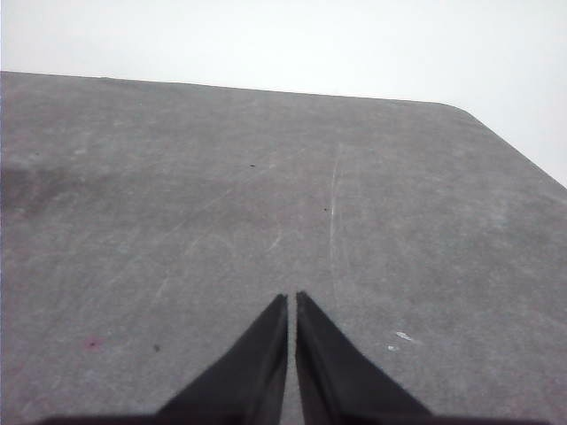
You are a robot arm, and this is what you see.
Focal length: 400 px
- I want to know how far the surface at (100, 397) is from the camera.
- 211 mm.
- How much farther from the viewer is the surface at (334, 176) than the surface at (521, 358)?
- 188 mm.
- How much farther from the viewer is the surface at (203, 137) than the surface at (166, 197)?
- 125 mm.
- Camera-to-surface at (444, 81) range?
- 686 mm.
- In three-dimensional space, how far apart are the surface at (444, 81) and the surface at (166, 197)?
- 530 mm.
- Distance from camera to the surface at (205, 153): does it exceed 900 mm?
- Nope.
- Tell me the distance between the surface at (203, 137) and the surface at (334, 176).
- 176 mm.
